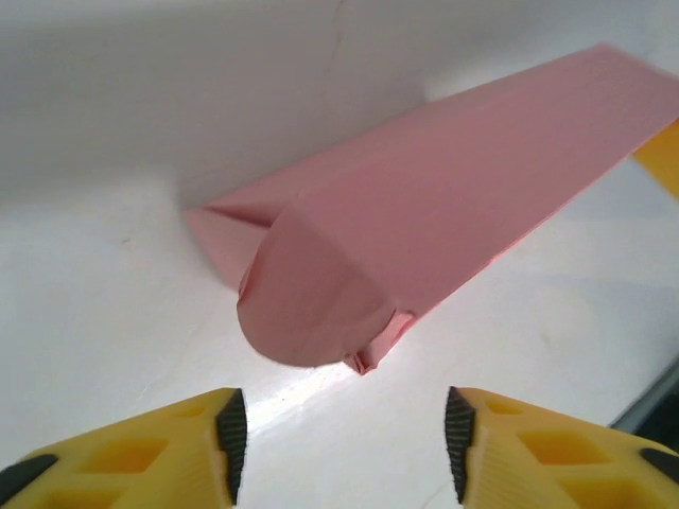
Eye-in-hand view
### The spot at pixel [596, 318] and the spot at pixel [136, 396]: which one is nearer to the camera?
the spot at pixel [136, 396]

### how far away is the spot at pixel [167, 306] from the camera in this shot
approx. 17.8 centimeters

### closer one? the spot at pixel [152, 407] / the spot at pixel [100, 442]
the spot at pixel [100, 442]

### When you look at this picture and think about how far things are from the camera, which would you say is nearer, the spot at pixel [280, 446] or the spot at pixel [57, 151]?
the spot at pixel [57, 151]

